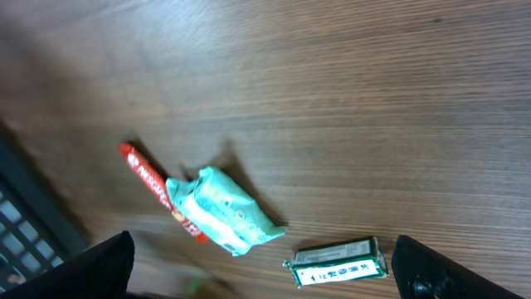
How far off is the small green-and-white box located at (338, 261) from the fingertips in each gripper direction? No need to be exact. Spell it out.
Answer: right by seventy-six millimetres, down by one hundred forty-five millimetres and forward by one hundred twenty-eight millimetres
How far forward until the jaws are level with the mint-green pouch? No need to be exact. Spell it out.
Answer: one hundred forty-seven millimetres
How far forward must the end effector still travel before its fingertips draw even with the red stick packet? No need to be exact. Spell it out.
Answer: one hundred ninety-two millimetres
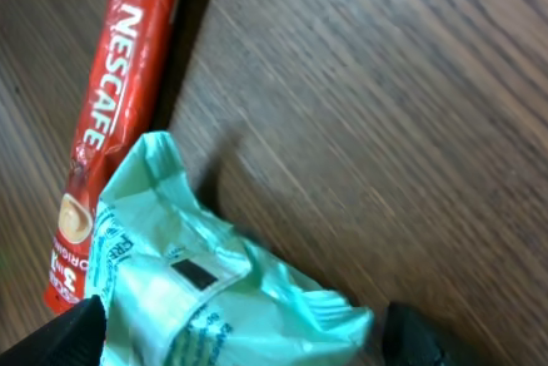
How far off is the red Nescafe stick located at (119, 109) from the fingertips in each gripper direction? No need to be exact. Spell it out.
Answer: left by thirty-nine millimetres, up by thirty-six millimetres and forward by fifty millimetres
